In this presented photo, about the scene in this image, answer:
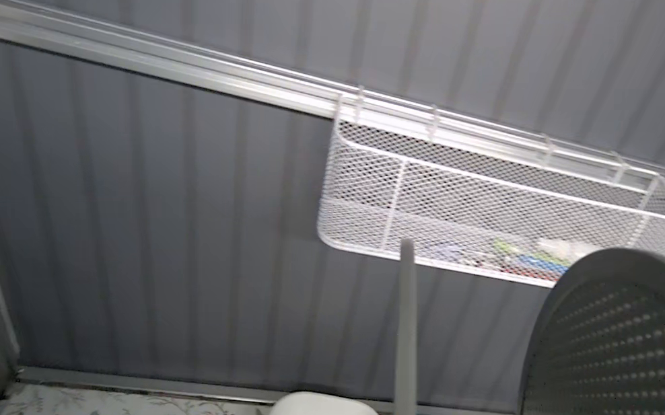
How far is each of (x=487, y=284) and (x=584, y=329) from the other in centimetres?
53.6

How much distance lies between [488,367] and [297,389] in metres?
0.33

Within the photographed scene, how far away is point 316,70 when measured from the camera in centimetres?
52.4

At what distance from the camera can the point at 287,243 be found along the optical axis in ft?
2.05

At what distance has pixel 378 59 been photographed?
1.687 feet

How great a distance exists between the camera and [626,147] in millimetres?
535

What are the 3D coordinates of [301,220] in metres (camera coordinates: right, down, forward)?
(-0.036, 0.020, 0.608)

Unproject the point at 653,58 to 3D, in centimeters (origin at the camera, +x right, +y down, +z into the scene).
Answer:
(36.0, -15.6, 48.8)

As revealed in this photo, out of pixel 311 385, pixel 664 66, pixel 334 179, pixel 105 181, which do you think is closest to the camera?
pixel 334 179

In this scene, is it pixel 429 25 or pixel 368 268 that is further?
pixel 368 268

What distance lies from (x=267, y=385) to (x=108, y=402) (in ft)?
0.74

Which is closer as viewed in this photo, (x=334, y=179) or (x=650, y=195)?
(x=334, y=179)

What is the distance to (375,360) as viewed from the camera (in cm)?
71.8

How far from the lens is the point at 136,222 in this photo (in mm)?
621

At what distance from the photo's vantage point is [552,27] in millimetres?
484

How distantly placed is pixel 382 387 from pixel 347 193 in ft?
1.43

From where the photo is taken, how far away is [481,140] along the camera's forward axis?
52.3 cm

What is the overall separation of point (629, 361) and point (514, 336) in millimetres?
640

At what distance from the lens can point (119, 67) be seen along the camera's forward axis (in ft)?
1.67

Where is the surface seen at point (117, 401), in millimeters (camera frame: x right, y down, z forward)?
(-308, 267, 681)

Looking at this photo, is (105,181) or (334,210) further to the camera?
(105,181)

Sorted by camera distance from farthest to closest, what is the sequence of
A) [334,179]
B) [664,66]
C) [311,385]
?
[311,385]
[664,66]
[334,179]

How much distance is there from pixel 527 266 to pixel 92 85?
50.6cm
